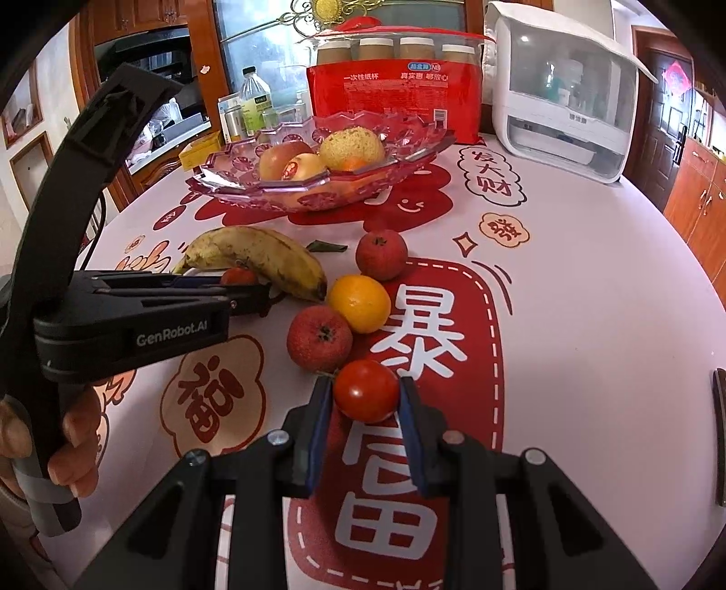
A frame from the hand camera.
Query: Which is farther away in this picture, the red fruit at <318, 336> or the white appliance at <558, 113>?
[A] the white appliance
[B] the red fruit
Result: A
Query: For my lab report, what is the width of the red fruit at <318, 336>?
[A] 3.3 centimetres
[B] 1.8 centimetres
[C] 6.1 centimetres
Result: A
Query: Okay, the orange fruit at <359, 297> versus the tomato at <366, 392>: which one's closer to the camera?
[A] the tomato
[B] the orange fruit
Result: A
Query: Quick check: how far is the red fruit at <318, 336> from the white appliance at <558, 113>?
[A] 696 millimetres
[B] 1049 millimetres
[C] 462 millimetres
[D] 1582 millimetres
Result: C
